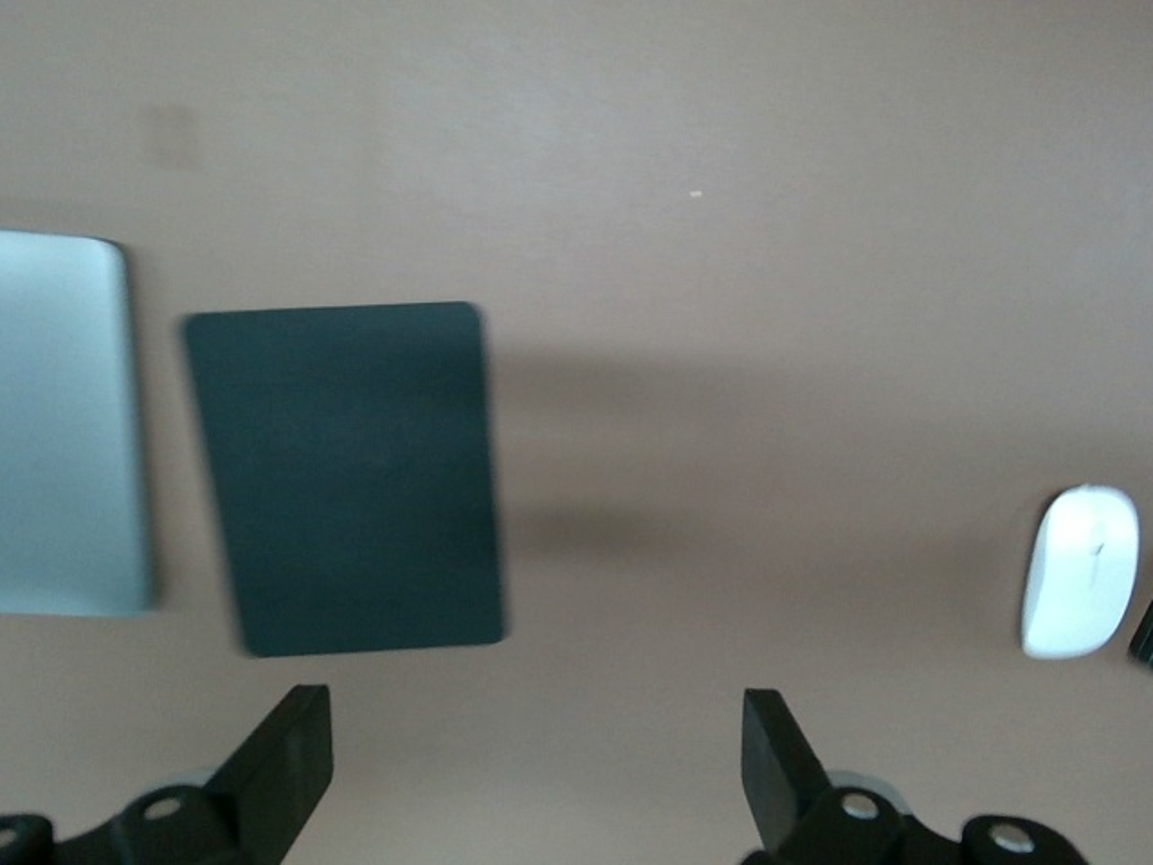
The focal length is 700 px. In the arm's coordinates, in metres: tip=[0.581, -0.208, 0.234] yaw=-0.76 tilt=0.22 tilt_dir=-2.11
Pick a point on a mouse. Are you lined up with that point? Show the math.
Mouse: at (1083, 566)
Spot straight below the gripper: (542, 425)
Error right in the picture ≈ 0.318 m
Error up in the picture ≈ -0.091 m
Picture right, in the arm's axes = (cos(yaw), sin(yaw)) = (cos(-0.76), sin(-0.76)) = (0.725, -0.689)
Picture up, in the arm's axes = (-sin(yaw), cos(yaw)) = (0.689, 0.725)
Move = error right · picture right + error up · picture up = 0.318 · (0.725, -0.689) + (-0.091) · (0.689, 0.725) = (0.168, -0.285) m
Goal = tip + move = (0.581, -0.208) + (0.168, -0.285) = (0.749, -0.493) m
Distance to move = √(0.168² + (-0.285)²) = 0.331 m
Lined up (within 0.02 m)? 0.331 ≥ 0.02, so no
